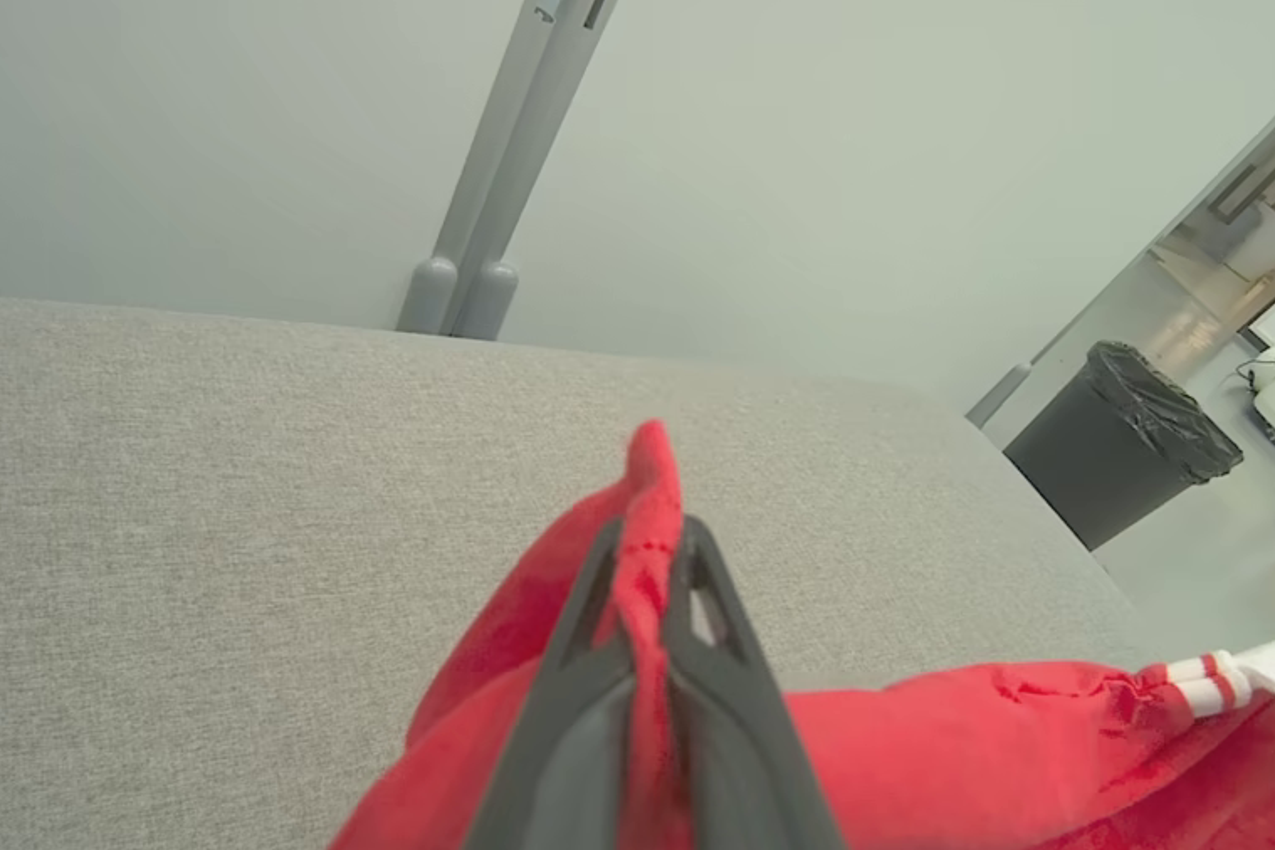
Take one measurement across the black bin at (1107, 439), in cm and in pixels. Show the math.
True size ≈ 23.6 cm
Endpoints: (1061, 389), (1165, 501)
Size in pixels = √((1165 − 1061)² + (501 − 389)²) = 153 px
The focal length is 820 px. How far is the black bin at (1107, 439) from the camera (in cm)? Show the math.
Depth = focal length × true size ÷ size in pixels = 820 × 23.6 ÷ 153 = 126.5 cm
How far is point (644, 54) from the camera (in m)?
0.677
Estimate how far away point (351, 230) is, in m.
0.689
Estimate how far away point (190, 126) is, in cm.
57.2
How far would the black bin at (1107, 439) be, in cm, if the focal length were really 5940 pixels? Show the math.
Depth = focal length × true size ÷ size in pixels = 5940 × 23.6 ÷ 153 = 916.2 cm
